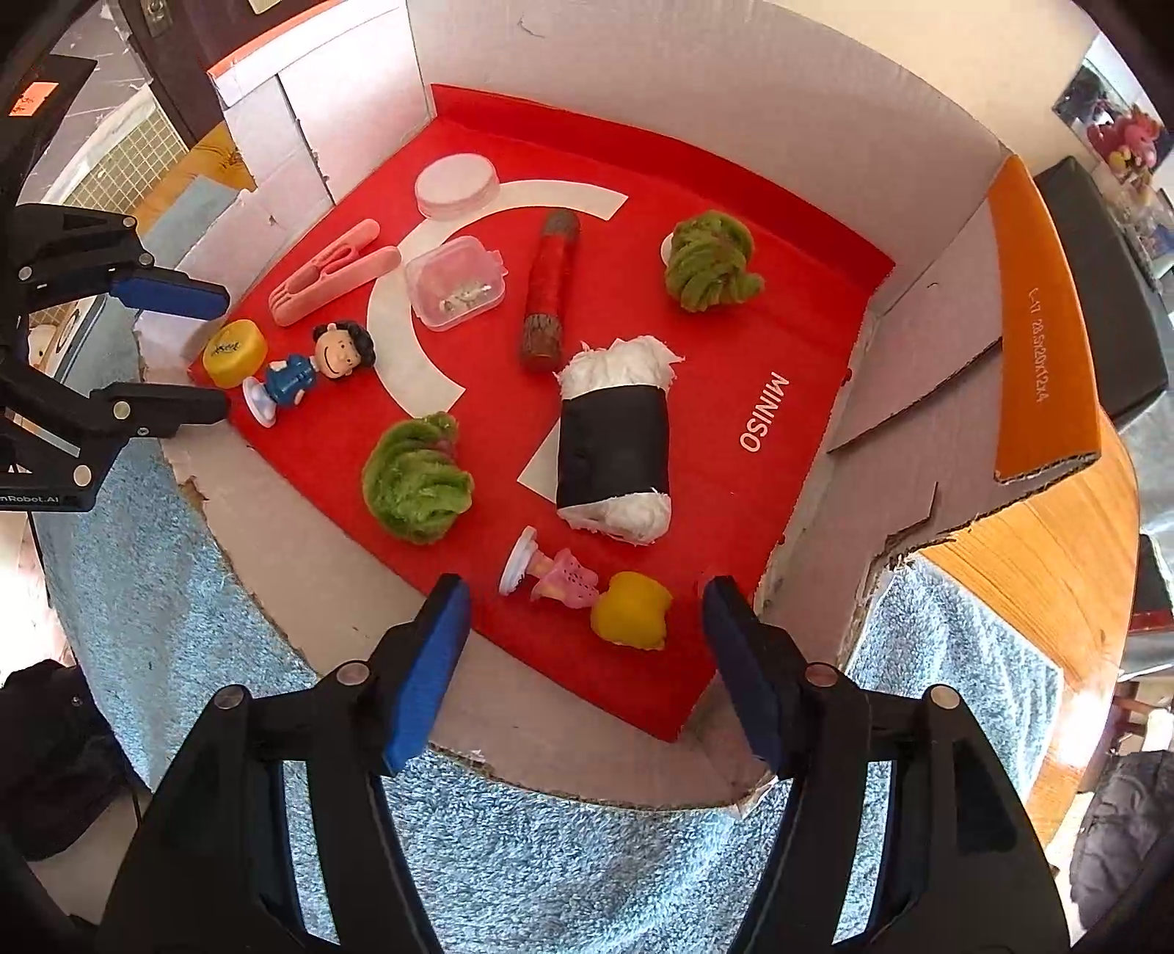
The yellow toy at column 629, row 614 is the target. Which way does the pink toy at column 336, row 269 have to move in the image to reach it, right or left?
Right
Is the measured width of the yellow toy at column 629, row 614 below 4.7 cm?
Yes
When the yellow toy at column 629, row 614 is moved to the pink toy at column 336, row 269, is the motion up or down in the image?
Up
